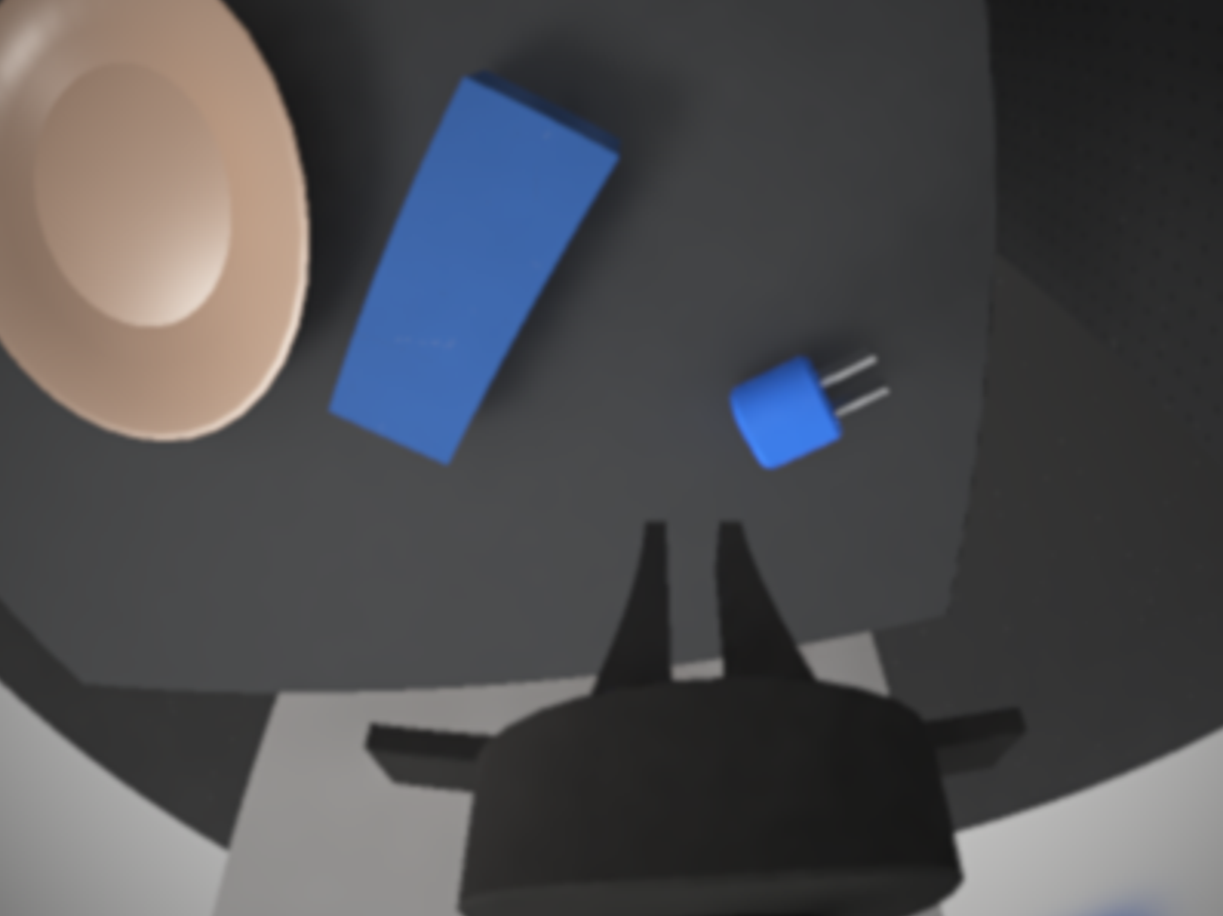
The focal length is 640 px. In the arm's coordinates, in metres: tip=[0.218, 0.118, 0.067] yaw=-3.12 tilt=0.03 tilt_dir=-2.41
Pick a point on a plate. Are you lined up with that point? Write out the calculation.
Plate: pixel (127, 195)
Where the gripper would land: (674, 385)
Gap right in the image ≈ -0.175 m
Gap up in the image ≈ 0.083 m
Image right, in the arm's axes = (cos(yaw), sin(yaw)) = (cos(-3.12), sin(-3.12)) = (-1.000, -0.022)
Image up, in the arm's axes = (-sin(yaw), cos(yaw)) = (0.022, -1.000)
Move = gap right * image right + gap up * image up = -0.175 * (-1.000, -0.022) + 0.083 * (0.022, -1.000) = (0.177, -0.079) m
Goal = tip + move = (0.218, 0.118) + (0.177, -0.079) = (0.395, 0.039) m
Distance to move = sqrt(0.177^2 + (-0.079)^2) = 0.194 m
Lined up (within 0.02 m)? 0.194 >= 0.02, so no
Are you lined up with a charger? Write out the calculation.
Charger: pixel (797, 407)
Where the gripper would land: (674, 385)
Gap right in the image ≈ 0.035 m
Gap up in the image ≈ 0.005 m, ignoring height (the point only appears below the landing spot because of the viewpoint)
Image right, in the arm's axes = (cos(yaw), sin(yaw)) = (cos(-3.12), sin(-3.12)) = (-1.000, -0.022)
Image up, in the arm's axes = (-sin(yaw), cos(yaw)) = (0.022, -1.000)
Move = gap right * image right + gap up * image up = 0.035 * (-1.000, -0.022) + 0.005 * (0.022, -1.000) = (-0.035, -0.006) m
Goal = tip + move = (0.218, 0.118) + (-0.035, -0.006) = (0.183, 0.112) m
Distance to move = sqrt((-0.035)^2 + (-0.006)^2) = 0.036 m
Lined up (within 0.02 m)? 0.036 >= 0.02, so no
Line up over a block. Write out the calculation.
Block: pixel (468, 259)
Where the gripper would land: (674, 385)
Gap right in the image ≈ -0.054 m
Gap up in the image ≈ 0.053 m
Image right, in the arm's axes = (cos(yaw), sin(yaw)) = (cos(-3.12), sin(-3.12)) = (-1.000, -0.022)
Image up, in the arm's axes = (-sin(yaw), cos(yaw)) = (0.022, -1.000)
Move = gap right * image right + gap up * image up = -0.054 * (-1.000, -0.022) + 0.053 * (0.022, -1.000) = (0.055, -0.052) m
Goal = tip + move = (0.218, 0.118) + (0.055, -0.052) = (0.273, 0.066) m
Distance to move = sqrt(0.055^2 + (-0.052)^2) = 0.076 m
Lined up before moving (within 0.02 m)? 0.076 >= 0.02, so no
